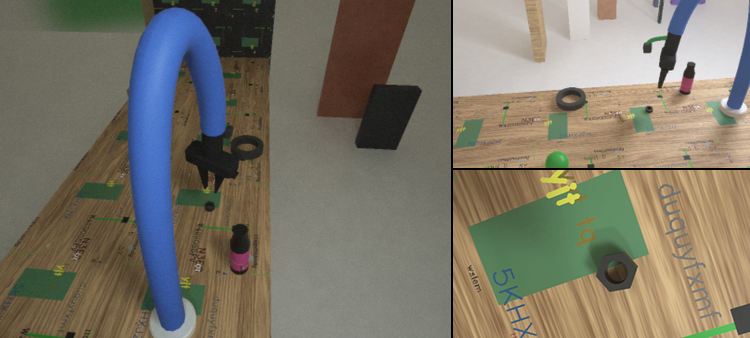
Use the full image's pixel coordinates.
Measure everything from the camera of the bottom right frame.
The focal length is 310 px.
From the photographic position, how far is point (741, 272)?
21.4cm

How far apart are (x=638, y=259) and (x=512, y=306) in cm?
10.6

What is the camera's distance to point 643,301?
0.750 feet

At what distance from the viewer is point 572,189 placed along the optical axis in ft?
0.76

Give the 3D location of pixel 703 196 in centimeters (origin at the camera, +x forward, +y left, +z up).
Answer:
(21.5, -7.1, 4.0)

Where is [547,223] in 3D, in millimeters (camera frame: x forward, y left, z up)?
(237, 40, 22)

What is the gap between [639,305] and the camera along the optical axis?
22.9 cm

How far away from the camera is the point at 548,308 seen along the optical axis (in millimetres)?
242

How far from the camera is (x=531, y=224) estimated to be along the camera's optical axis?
0.24 metres

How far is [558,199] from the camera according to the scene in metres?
0.23

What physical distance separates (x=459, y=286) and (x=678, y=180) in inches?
7.34

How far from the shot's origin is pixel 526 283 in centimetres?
24.4
